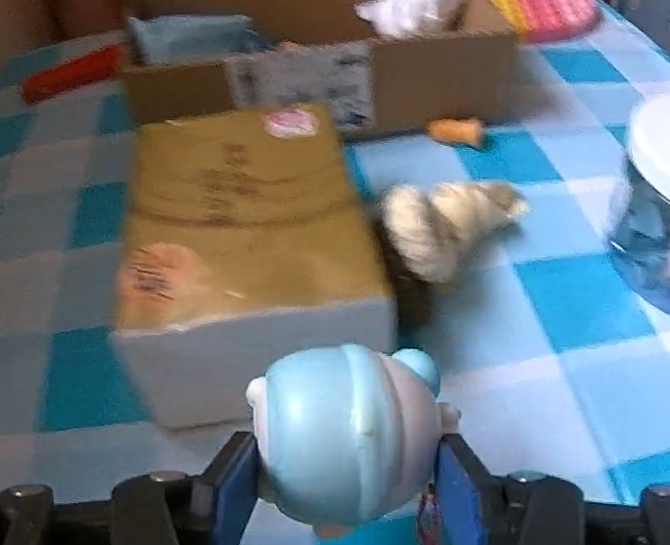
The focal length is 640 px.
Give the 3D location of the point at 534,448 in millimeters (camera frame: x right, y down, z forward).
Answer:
(76, 67, 230)

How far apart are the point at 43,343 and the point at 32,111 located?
239mm

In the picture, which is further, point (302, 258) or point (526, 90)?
point (526, 90)

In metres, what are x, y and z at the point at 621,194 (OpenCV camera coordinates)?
(0.135, -0.038, 0.279)

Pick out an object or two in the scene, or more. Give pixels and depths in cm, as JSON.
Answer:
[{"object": "worktop", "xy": [546, 296], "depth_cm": 28.4}]

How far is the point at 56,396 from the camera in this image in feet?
0.845

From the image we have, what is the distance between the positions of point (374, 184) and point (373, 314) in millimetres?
147

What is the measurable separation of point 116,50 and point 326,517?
437 mm

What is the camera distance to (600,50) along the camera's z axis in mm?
470

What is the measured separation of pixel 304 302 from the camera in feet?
0.686

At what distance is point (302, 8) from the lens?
435 millimetres

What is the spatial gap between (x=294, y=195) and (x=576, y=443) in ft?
0.481

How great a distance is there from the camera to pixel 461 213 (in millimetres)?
286

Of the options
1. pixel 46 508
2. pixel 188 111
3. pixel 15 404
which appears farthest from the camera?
pixel 188 111

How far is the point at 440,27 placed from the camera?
0.420m

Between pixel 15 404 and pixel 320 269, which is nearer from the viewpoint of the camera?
pixel 320 269

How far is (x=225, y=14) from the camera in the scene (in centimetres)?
42.5

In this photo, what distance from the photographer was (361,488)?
13.3 cm
